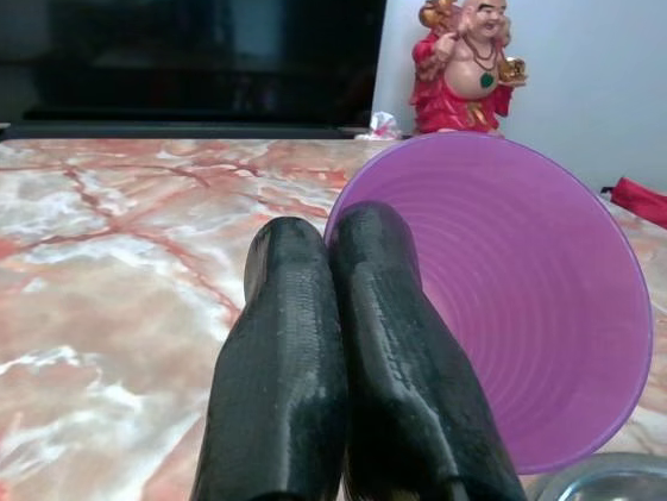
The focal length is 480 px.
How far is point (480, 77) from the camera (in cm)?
127.2
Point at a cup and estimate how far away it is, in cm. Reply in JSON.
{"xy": [513, 286], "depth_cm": 13.8}
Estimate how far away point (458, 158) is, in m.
0.126
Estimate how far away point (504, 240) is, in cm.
13.8
